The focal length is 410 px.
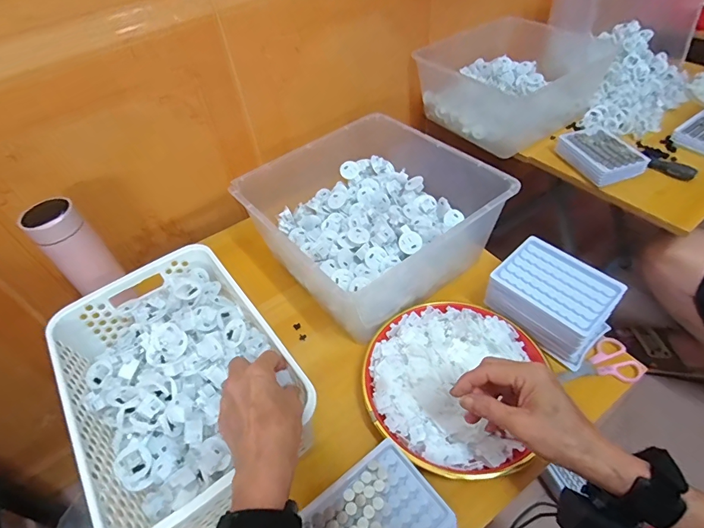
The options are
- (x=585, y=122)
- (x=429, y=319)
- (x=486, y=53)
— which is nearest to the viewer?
(x=429, y=319)

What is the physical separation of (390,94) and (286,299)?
521 millimetres

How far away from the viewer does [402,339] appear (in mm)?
522

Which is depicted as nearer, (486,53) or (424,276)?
(424,276)

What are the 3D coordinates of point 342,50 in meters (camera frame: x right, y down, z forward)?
(-0.017, -0.395, 0.753)

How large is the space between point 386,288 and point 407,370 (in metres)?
0.119

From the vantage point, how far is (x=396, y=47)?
0.827 m

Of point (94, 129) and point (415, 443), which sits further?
point (94, 129)

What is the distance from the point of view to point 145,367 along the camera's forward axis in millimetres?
454

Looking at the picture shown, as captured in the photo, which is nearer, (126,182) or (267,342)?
(267,342)

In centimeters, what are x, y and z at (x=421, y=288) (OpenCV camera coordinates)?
(9.9, 3.5, 57.4)

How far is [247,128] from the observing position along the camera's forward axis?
725 mm

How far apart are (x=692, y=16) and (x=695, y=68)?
0.374 feet

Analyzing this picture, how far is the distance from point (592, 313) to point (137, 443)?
520 millimetres

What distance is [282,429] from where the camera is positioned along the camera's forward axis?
325mm

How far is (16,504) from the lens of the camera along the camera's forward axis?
2.480 ft

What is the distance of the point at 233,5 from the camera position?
1.952 feet

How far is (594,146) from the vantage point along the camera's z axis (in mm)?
737

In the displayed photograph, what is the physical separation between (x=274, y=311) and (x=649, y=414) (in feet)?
3.121

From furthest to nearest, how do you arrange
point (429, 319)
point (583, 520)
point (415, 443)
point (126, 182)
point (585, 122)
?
point (585, 122)
point (126, 182)
point (429, 319)
point (415, 443)
point (583, 520)

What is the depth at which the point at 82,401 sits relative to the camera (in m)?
0.439

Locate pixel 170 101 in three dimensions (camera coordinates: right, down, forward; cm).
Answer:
(-27.6, -24.6, 61.8)

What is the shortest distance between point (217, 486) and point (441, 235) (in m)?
0.419
